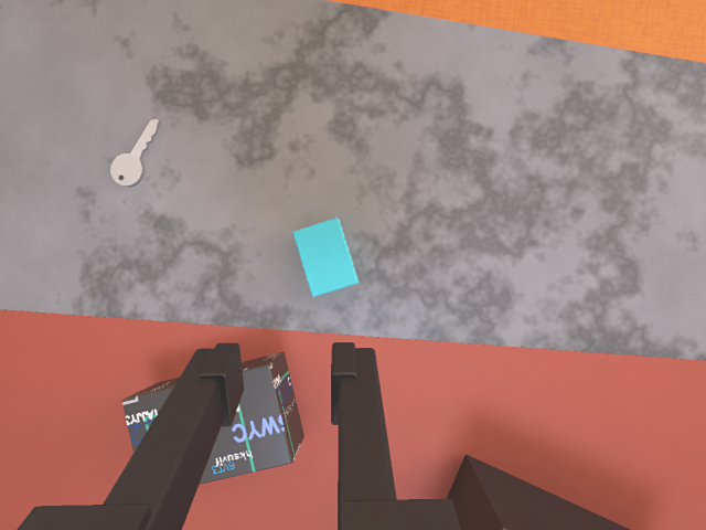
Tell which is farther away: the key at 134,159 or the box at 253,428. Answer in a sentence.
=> Out of the key at 134,159 and the box at 253,428, the one further from the camera is the key.
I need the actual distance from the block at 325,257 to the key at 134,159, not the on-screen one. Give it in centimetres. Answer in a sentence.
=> The actual distance between the block at 325,257 and the key at 134,159 is close to 15.1 centimetres.
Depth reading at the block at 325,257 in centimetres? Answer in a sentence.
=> The distance from the camera to the block at 325,257 comes out to 25.3 centimetres.
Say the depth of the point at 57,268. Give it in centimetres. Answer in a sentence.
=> The point at 57,268 lies at roughly 28.2 centimetres from the camera.
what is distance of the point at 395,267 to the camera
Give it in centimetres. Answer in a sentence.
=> Along the camera's viewing axis, the point at 395,267 is 26.9 centimetres out.
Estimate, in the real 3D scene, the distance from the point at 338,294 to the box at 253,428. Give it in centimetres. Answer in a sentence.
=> The segment joining the point at 338,294 and the box at 253,428 has a length of 9.6 centimetres.
